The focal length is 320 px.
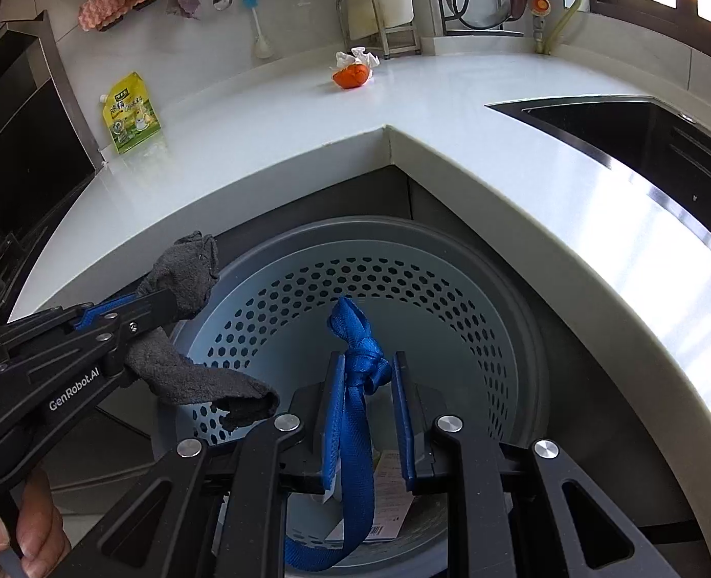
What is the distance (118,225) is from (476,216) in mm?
295

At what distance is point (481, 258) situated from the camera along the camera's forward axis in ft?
0.65

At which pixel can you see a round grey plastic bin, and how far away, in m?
(467, 260), 0.202 m

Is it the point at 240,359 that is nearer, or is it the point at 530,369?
the point at 530,369

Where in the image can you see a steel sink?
(646, 147)

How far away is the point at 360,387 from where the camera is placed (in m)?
0.12

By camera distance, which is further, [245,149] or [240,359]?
[240,359]

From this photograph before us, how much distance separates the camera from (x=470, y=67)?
1.173 ft

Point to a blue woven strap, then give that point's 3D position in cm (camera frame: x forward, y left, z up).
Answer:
[352,403], at (11.5, 0.1, -4.4)

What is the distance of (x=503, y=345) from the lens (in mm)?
187

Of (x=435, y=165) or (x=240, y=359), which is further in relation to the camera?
(x=240, y=359)

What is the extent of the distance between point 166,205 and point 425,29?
564 millimetres

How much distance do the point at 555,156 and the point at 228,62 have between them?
726 mm

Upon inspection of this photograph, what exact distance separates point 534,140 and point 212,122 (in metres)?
0.43

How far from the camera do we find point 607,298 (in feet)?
0.30

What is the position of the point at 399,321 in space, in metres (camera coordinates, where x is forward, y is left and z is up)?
(0.314, -0.044, -0.033)

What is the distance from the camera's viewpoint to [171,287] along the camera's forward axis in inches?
6.38

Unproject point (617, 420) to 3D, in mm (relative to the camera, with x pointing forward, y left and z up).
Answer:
(106, -130, -66)

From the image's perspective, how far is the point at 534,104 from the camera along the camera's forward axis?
22.4 cm

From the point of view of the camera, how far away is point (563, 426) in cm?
15.3
